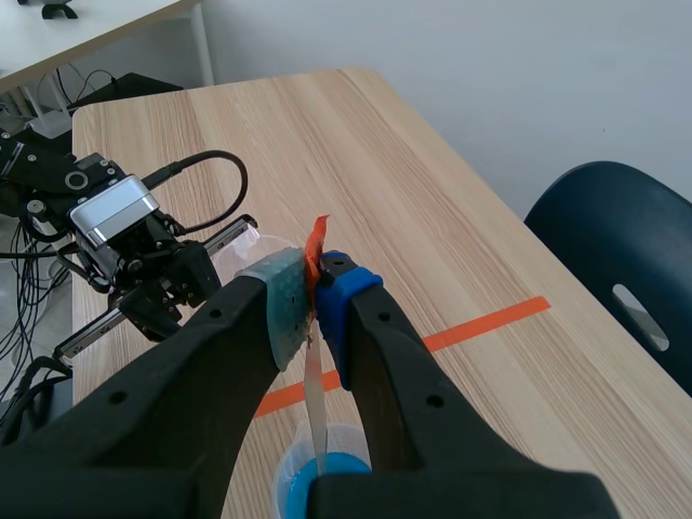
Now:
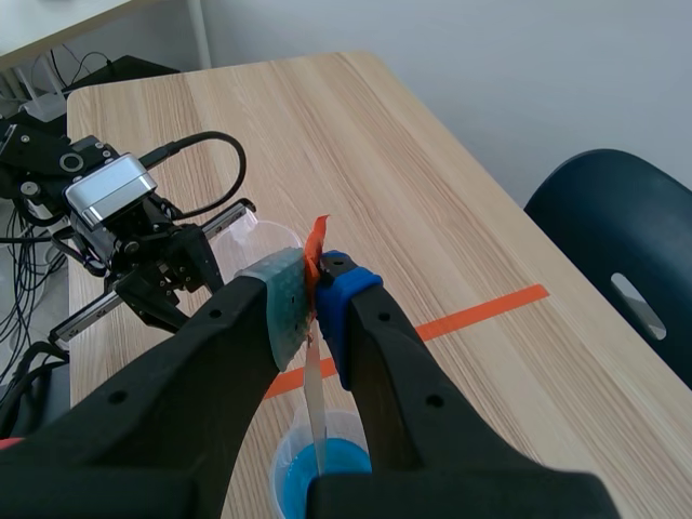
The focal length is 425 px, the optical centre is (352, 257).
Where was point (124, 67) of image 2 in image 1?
[128, 84]
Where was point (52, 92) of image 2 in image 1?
[57, 109]
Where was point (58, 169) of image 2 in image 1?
[64, 187]
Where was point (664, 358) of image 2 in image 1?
[667, 369]
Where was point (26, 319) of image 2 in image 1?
[28, 334]
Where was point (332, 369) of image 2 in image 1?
[334, 380]
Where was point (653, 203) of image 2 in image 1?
[652, 214]
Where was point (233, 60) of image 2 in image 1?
[235, 76]
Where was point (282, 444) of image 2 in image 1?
[285, 459]
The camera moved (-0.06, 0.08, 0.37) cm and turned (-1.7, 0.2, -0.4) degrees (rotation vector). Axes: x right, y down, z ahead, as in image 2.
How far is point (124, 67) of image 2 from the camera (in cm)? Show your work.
Match in image 1: (128, 84)
Lens distortion: small
With the camera's turn undone = (128, 84) rotated by (1.7, -0.2, 0.4) degrees = (125, 67)
Disparity in x = 125 − 124 = 1 px, too small to triangulate
Depth ≈ 138.5 cm
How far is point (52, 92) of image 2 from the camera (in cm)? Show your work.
Match in image 1: (57, 109)
Lens distortion: small
With the camera's turn undone = (57, 109) rotated by (1.7, -0.2, 0.4) degrees = (53, 92)
Disparity in x = 53 − 52 = 1 px, too small to triangulate
Depth ≈ 144.1 cm
